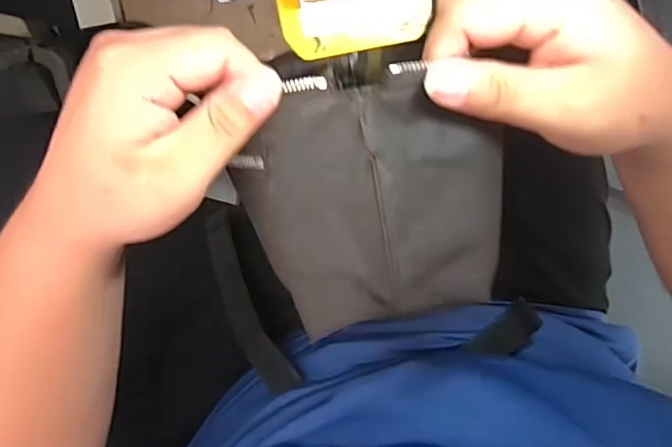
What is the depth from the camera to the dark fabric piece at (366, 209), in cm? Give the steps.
Opposite edges: (231, 177), (502, 177)
Actual size across the line of sight ~ 12.3 cm
Size in the image = 502 - 231 = 271 px
Focal length ~ 540 px
Depth = focal length * actual size / size in the image = 540 * 12.3 / 271 = 24.5 cm
